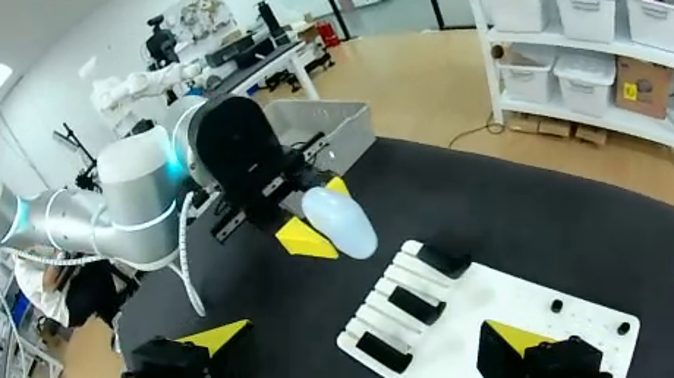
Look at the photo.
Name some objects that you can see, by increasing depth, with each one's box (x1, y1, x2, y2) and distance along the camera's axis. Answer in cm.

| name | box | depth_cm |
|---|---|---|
| gray plastic bin | [264, 100, 375, 174] | 50.4 |
| white storage bin | [554, 51, 615, 117] | 108.6 |
| cardboard box | [574, 125, 608, 147] | 133.7 |
| white storage bin | [497, 57, 554, 104] | 137.4 |
| cardboard box | [538, 117, 571, 138] | 146.8 |
| cardboard box | [504, 111, 539, 133] | 160.7 |

